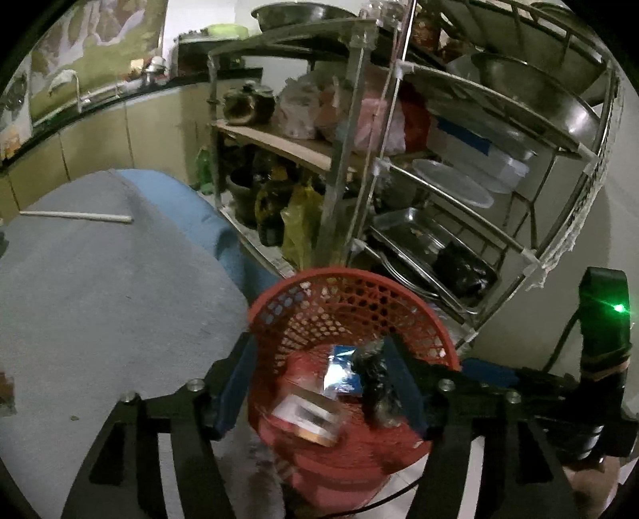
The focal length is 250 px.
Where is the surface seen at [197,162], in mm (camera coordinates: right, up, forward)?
(-756, 693, 1285)

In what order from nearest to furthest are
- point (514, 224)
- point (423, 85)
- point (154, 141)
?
point (423, 85)
point (514, 224)
point (154, 141)

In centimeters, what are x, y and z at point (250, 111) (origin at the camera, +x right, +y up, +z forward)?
(-22.1, 52.6, 65.0)

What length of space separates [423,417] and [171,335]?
0.173 m

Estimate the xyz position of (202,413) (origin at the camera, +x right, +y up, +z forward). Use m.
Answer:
(-0.038, -0.046, 0.064)

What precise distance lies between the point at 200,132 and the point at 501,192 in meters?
1.512

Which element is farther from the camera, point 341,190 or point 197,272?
point 341,190

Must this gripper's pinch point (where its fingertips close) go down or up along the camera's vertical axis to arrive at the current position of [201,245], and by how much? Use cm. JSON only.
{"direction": "up", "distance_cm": 6.1}

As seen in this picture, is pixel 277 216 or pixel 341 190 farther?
pixel 277 216

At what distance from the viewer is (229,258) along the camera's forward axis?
0.232 metres

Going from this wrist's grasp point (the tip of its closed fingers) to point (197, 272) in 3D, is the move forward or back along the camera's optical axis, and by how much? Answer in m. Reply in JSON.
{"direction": "forward", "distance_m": 0.062}

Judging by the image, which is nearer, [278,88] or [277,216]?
[277,216]

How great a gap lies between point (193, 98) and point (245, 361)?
5.042 feet

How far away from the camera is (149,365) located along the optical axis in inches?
5.46

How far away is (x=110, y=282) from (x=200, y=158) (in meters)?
1.391

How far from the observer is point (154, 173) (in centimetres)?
34.7

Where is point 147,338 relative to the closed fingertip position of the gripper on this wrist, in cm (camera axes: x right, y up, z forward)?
(-13.4, -1.6, 2.2)

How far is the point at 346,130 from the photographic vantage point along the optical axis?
36.1 centimetres

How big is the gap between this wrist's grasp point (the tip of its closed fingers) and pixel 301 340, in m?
0.228

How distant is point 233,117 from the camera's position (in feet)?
2.148

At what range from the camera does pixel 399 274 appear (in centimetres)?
45.8

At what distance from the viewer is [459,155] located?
18.00 inches

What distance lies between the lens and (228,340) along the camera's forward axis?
0.165 metres

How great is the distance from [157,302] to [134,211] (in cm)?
17.7

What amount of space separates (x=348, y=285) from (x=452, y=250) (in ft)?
0.903

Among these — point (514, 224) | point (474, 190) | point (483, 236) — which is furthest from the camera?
point (483, 236)

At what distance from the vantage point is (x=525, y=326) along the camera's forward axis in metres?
0.596
